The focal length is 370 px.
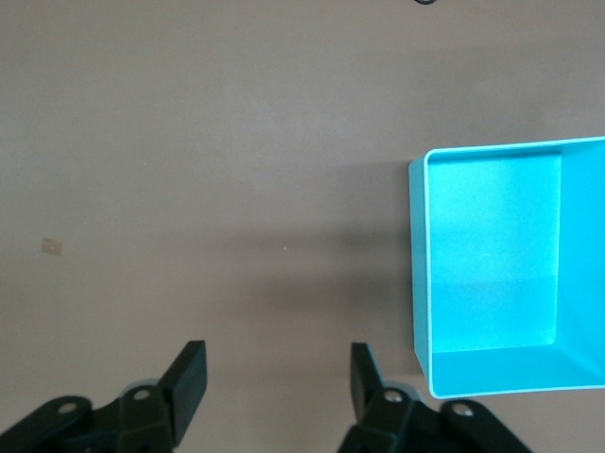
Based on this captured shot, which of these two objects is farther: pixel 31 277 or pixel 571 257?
pixel 31 277

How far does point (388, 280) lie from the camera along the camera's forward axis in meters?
0.56

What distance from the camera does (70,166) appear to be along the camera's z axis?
534mm

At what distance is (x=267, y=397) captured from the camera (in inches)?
23.07

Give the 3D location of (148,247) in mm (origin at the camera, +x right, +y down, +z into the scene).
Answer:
(-236, 30, 551)

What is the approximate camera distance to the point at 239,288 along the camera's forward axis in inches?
22.03

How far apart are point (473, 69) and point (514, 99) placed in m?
0.07

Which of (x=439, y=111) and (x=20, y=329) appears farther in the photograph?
(x=20, y=329)

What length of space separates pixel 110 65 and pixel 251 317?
421 mm

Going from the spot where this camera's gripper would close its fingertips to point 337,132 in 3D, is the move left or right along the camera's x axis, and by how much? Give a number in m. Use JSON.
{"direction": "right", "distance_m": 0.058}

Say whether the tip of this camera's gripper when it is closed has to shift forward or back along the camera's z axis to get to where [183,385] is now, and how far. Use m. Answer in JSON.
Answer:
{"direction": "back", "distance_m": 0.036}

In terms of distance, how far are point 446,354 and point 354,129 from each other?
14.61 inches

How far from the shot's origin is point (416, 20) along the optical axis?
0.50m

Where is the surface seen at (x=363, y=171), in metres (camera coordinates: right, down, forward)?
(0.085, -0.083, 0.533)

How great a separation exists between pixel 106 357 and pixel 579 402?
2.507ft

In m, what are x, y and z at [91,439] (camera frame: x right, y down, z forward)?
(-0.060, 0.059, 0.101)

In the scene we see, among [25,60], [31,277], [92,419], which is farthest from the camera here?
[31,277]

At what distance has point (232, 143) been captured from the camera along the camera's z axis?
1.735ft

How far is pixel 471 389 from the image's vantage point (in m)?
0.47

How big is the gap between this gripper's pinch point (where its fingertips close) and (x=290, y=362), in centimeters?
44.1

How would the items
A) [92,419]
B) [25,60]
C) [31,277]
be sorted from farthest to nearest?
1. [31,277]
2. [25,60]
3. [92,419]

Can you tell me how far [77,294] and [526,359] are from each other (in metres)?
0.68

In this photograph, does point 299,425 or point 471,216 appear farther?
point 299,425

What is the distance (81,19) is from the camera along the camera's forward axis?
0.51 metres

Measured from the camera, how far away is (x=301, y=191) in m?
0.54

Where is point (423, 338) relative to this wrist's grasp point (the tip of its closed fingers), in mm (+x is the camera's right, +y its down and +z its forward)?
(174, 93, 340)
